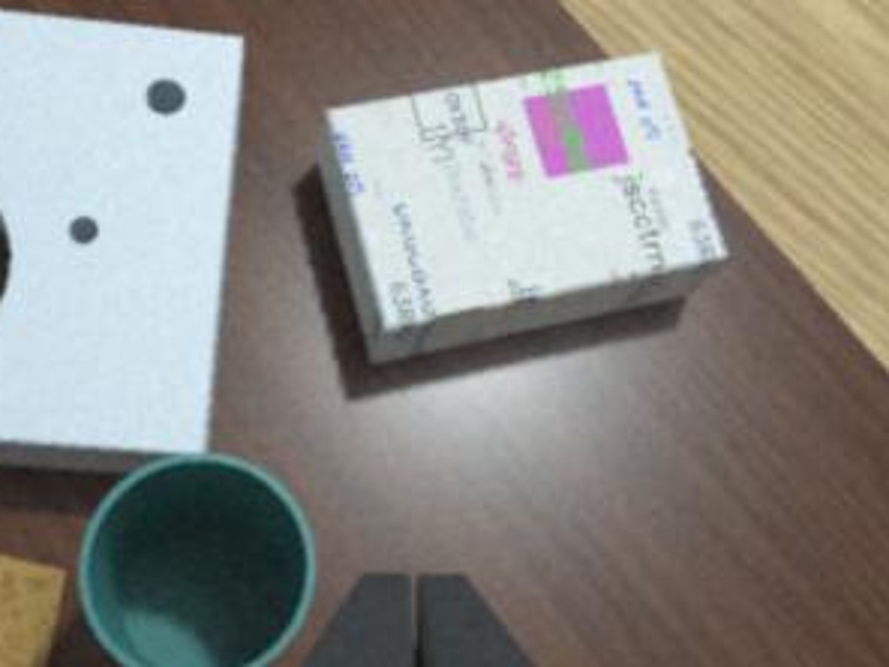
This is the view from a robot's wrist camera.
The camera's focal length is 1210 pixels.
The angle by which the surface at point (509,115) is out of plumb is 90°.
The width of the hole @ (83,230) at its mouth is 0.006 m.
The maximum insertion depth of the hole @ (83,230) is 0.009 m.
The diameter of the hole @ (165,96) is 0.008 m.
